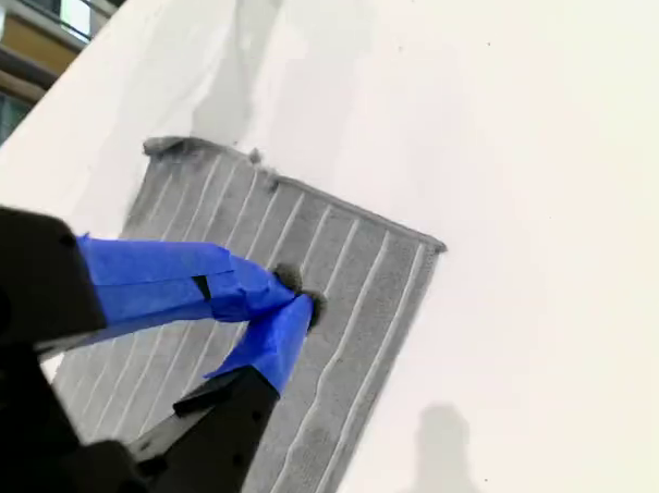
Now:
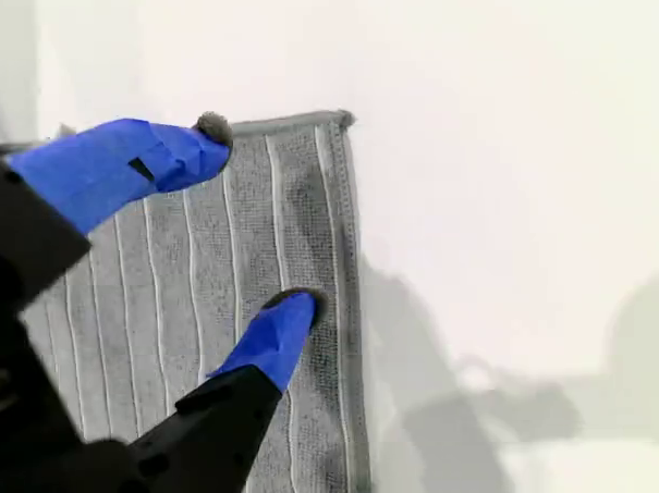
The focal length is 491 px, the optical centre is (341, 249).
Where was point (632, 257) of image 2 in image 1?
[543, 329]
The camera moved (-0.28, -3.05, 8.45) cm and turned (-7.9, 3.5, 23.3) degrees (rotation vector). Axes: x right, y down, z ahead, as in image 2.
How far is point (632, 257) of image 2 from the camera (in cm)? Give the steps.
In image 1: (543, 329)
Lens distortion: small
Corrected for the turn = (543, 329) rotated by (7.9, -3.5, -23.3) degrees = (510, 183)
Shift in x = 510 − 632 = -122 px
Pixels from centre = 510 − 341 = 169 px
Depth = (focal length × move right − pixels from centre × move ahead) ÷ shift = (491 × (-0.28) − 169 × 8.45) ÷ (-122) = (-137.48 − 1428.05) ÷ (-122) = -1565.53 ÷ (-122) = 12.8 cm
